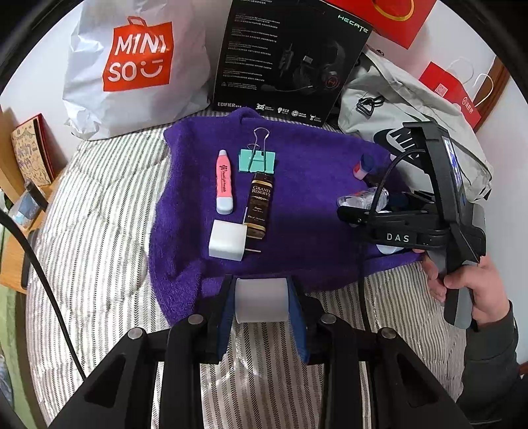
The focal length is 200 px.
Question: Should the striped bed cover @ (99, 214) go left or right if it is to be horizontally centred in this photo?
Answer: right

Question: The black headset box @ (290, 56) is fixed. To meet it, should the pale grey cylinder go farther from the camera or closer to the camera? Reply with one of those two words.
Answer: farther

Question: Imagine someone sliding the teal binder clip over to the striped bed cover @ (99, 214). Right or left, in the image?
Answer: left

